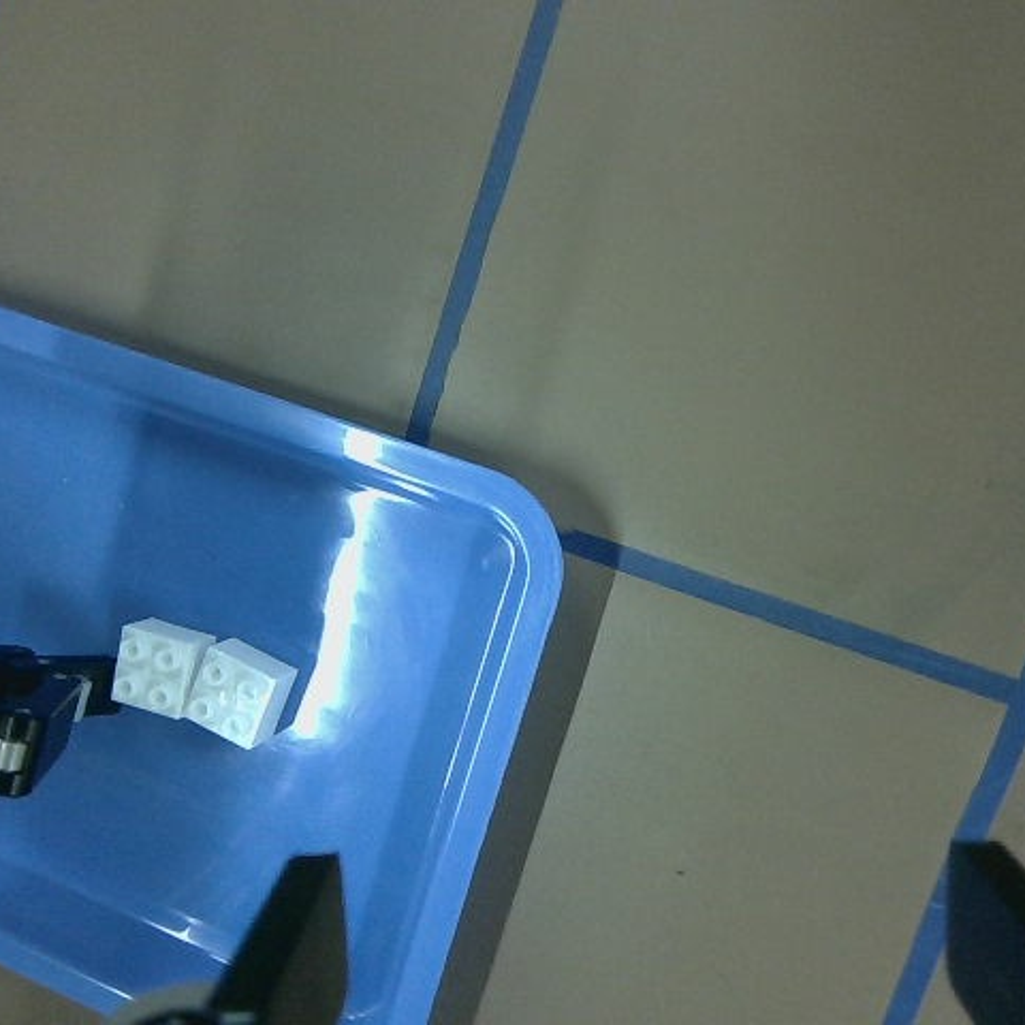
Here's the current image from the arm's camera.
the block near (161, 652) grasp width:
3.1cm.
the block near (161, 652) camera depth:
39.8cm.
